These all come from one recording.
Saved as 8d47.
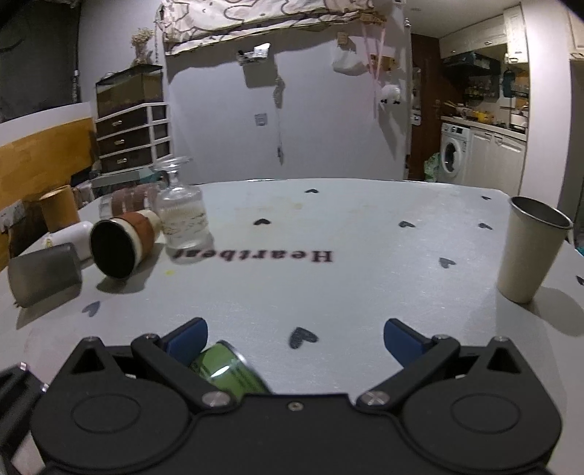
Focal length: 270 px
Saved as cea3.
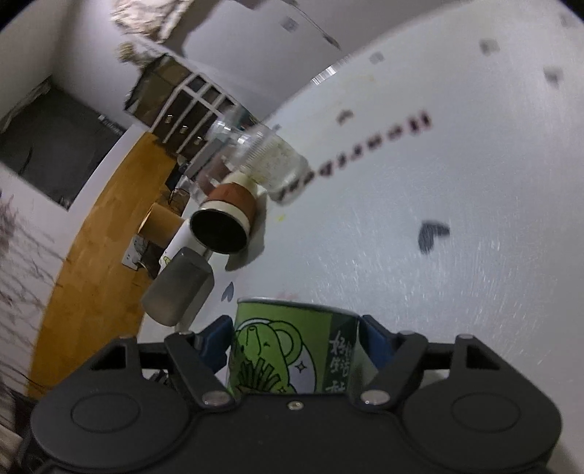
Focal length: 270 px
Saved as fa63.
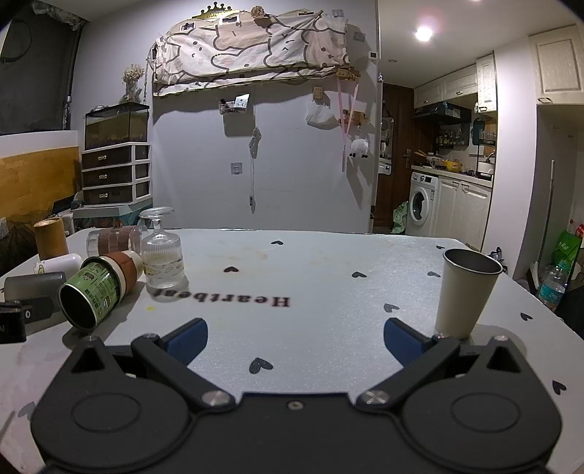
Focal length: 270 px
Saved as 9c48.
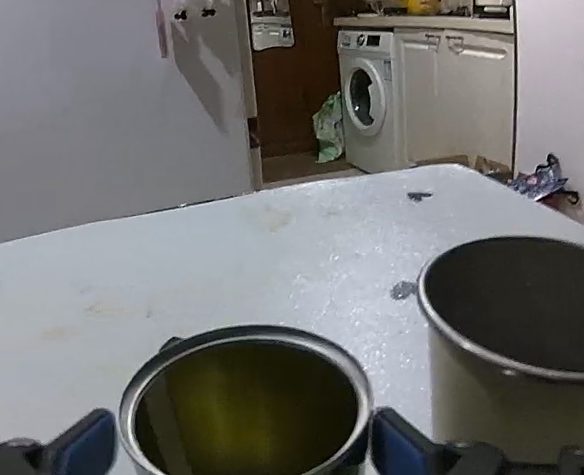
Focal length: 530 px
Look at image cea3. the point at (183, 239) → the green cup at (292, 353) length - 37.0cm
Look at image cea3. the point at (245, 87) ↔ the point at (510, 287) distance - 131.4cm
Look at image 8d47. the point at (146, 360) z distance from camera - 6.9cm
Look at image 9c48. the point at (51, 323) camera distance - 34.0cm
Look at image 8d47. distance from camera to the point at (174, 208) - 34.4cm
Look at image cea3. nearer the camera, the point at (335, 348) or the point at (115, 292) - the point at (335, 348)
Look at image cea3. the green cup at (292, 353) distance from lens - 10.8cm
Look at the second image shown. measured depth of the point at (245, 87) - 109.3cm
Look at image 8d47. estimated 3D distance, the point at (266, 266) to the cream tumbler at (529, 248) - 29.5cm
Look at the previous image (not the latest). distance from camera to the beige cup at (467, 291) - 26.7cm
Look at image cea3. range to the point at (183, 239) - 42.1cm
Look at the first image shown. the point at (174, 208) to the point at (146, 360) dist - 31.6cm
